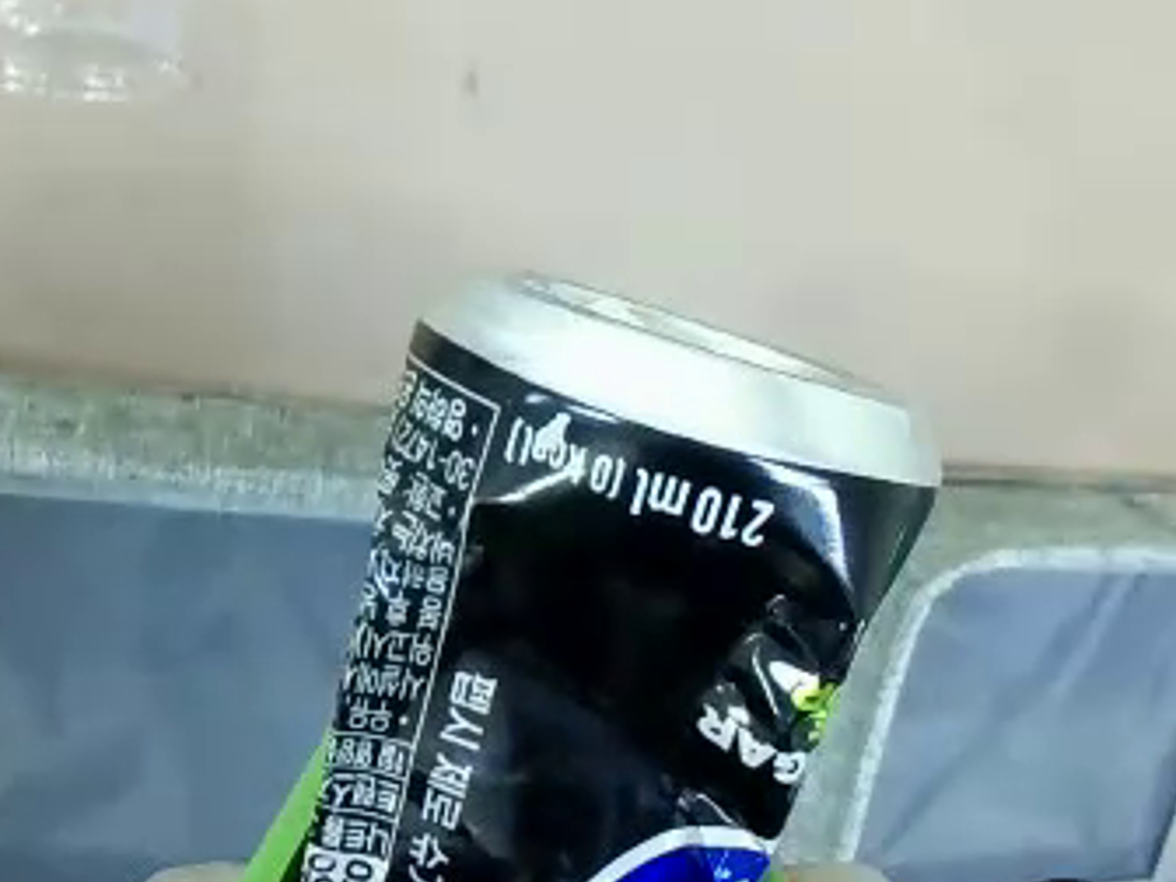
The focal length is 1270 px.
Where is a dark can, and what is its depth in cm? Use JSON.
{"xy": [652, 516], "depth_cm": 10.0}
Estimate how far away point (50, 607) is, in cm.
40.7
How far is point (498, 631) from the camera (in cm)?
10.4
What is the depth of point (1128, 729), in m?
0.49
